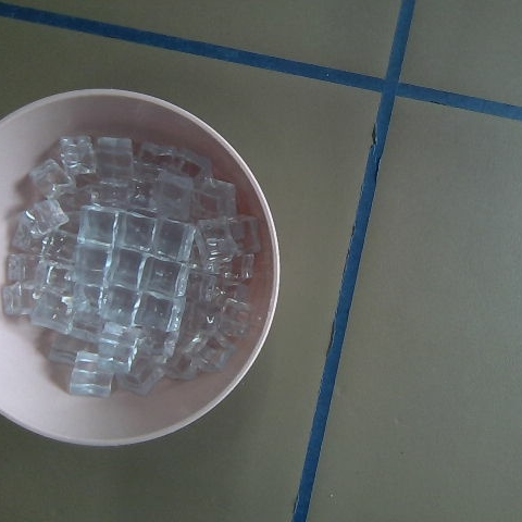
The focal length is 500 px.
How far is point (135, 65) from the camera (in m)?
0.38
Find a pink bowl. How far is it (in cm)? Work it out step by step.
Pixel: (13, 377)
Endpoints: (125, 91), (125, 443)
Size in the image = 443 − 91 = 352 px
Real size ≈ 20.1 cm
Distance from the camera = focal length × real size ÷ size in the image = 500 × 20.1 ÷ 352 = 28.6 cm
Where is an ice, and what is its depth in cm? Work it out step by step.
Pixel: (48, 176)
Endpoints: (42, 164), (61, 192)
Size in the image = √((61 − 42)² + (192 − 164)²) = 34 px
Real size ≈ 2.1 cm
Distance from the camera = focal length × real size ÷ size in the image = 500 × 2.1 ÷ 34 = 30.9 cm
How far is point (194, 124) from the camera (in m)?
0.29
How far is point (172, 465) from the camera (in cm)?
38.0
